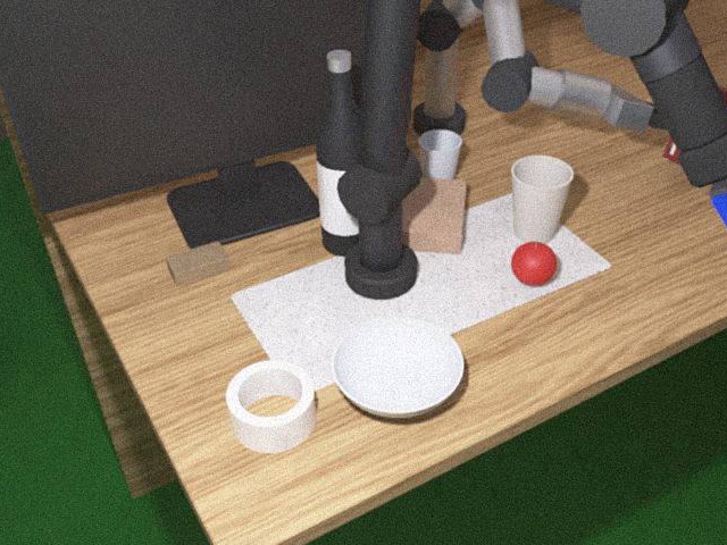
Estimate depth: the bowl seen at (397, 366).
A. 3.5 ft B. 5.5 ft
Answer: A. 3.5 ft
Is the spot at pixel (523, 497) nearer the camera than the spot at pixel (422, 216), or is it the reverse?
A. the spot at pixel (422, 216) B. the spot at pixel (523, 497)
Answer: A. the spot at pixel (422, 216)
What's the distance to the monitor seen at (172, 101) from the camera position?
A. 2.2 ft B. 3.9 ft C. 7.0 ft
Answer: B. 3.9 ft
Could you tell me how far apart the bowl seen at (397, 366) and the monitor seen at (172, 101) really are?
A. 0.8 ft B. 1.6 ft
Answer: B. 1.6 ft
From this vantage point, how far off is the spot at pixel (461, 216)?
A. 0.9 ft B. 1.5 ft C. 4.1 ft D. 2.5 ft
Answer: C. 4.1 ft
Which of the cup seen at (539, 202) and the spot at pixel (6, 542) is at the greater distance from the camera?
A. the cup seen at (539, 202) B. the spot at pixel (6, 542)
Answer: B. the spot at pixel (6, 542)
Not the pixel distance, the real one: how far is the cup seen at (539, 202) from the spot at pixel (429, 252)?
A. 0.6 ft B. 0.9 ft
Answer: A. 0.6 ft
